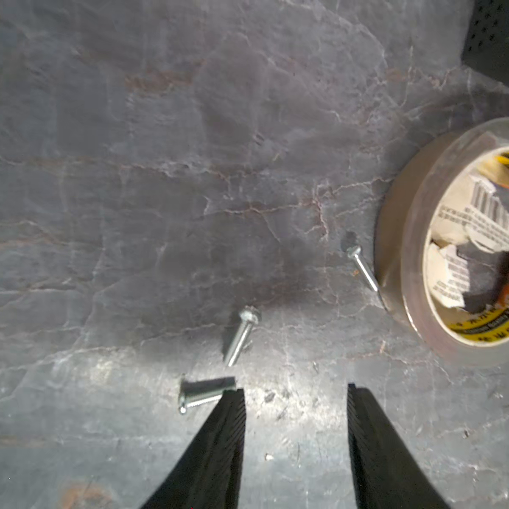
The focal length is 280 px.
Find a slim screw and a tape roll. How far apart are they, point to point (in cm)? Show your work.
Slim screw: at (250, 315), depth ≈ 11.3 cm
Tape roll: at (484, 338), depth ≈ 12.9 cm
Difference across the image ≈ 10.5 cm
Depth difference = 12.9 - 11.3 = 1.6 cm
Total distance = sqrt(difference across the image^2 + depth difference^2) = sqrt(10.5^2 + 1.6^2) = 10.6 cm
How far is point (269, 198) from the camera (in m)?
0.11
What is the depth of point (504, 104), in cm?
13.1
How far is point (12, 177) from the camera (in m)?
0.09
